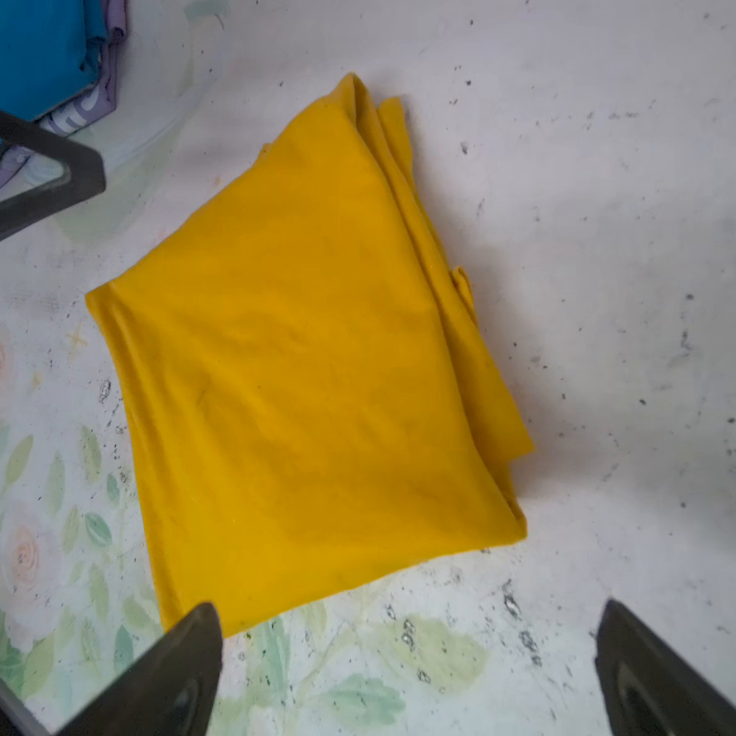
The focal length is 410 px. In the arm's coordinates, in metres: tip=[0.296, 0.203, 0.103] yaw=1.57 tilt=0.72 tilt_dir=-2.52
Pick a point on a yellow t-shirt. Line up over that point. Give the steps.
Yellow t-shirt: pixel (327, 427)
Where the gripper would land: (478, 554)
Gap right in the image ≈ -0.070 m
Gap up in the image ≈ 0.042 m
Image right, in the arm's axes = (cos(yaw), sin(yaw)) = (cos(1.57), sin(1.57)) = (0.001, 1.000)
Image up, in the arm's axes = (-sin(yaw), cos(yaw)) = (-1.000, 0.001)
Move = gap right * image right + gap up * image up = -0.070 * (0.001, 1.000) + 0.042 * (-1.000, 0.001) = (-0.042, -0.070) m
New position = tip + move = (0.296, 0.203) + (-0.042, -0.070) = (0.254, 0.133) m
Length of the move = sqrt((-0.042)^2 + (-0.070)^2) = 0.082 m
Lined up to begin with (within 0.02 m)? 0.082 >= 0.02, so no
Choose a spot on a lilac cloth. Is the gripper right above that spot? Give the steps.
Lilac cloth: pixel (81, 111)
Where the gripper would land: (478, 554)
Gap right in the image ≈ -0.330 m
Gap up in the image ≈ 0.284 m
Image right, in the arm's axes = (cos(yaw), sin(yaw)) = (cos(1.57), sin(1.57)) = (0.001, 1.000)
Image up, in the arm's axes = (-sin(yaw), cos(yaw)) = (-1.000, 0.001)
Move = gap right * image right + gap up * image up = -0.330 * (0.001, 1.000) + 0.284 * (-1.000, 0.001) = (-0.284, -0.330) m
New position = tip + move = (0.296, 0.203) + (-0.284, -0.330) = (0.012, -0.127) m
Length of the move = sqrt((-0.284)^2 + (-0.330)^2) = 0.435 m
Lined up (within 0.02 m)? 0.435 >= 0.02, so no
